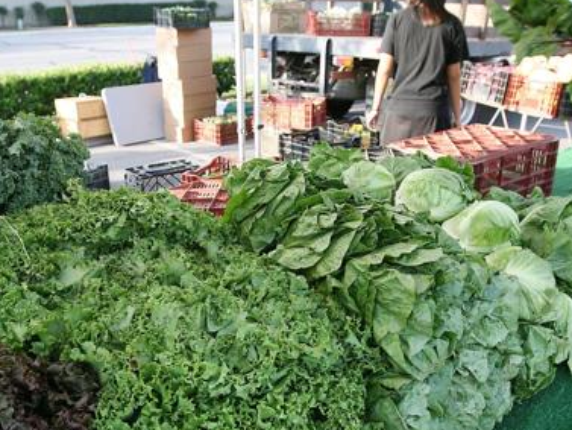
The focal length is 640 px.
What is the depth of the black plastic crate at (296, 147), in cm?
579.7
